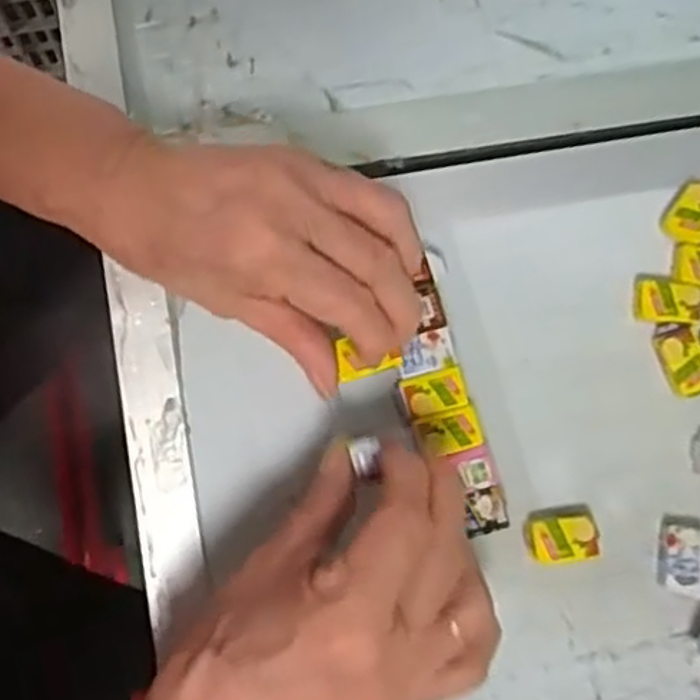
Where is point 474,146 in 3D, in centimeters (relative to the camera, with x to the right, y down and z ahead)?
(5.4, -9.2, 38.7)

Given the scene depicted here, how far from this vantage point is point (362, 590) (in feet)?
0.926

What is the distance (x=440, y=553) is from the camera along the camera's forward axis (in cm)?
30.5

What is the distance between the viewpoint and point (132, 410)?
1.163 ft

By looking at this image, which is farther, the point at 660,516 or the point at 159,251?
the point at 660,516

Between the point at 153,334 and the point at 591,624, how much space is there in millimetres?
212

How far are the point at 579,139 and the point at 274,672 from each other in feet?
0.843

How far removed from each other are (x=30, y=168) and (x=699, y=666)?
32.9 centimetres

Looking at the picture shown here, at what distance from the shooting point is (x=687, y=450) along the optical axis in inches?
15.28

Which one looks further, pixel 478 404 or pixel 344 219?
pixel 478 404

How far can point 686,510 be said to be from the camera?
0.386 metres

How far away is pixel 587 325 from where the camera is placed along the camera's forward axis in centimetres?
38.7

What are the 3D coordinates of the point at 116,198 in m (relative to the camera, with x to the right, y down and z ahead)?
(-0.087, -0.056, 0.304)

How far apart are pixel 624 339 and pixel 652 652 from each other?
0.408 ft

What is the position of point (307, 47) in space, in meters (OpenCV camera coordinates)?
(-0.020, -0.137, 0.376)

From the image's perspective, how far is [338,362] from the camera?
33.6 centimetres

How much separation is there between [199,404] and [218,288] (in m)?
0.070

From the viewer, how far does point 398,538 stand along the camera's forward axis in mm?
294

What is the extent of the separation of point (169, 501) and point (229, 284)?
0.339 feet

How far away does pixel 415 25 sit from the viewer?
386 mm
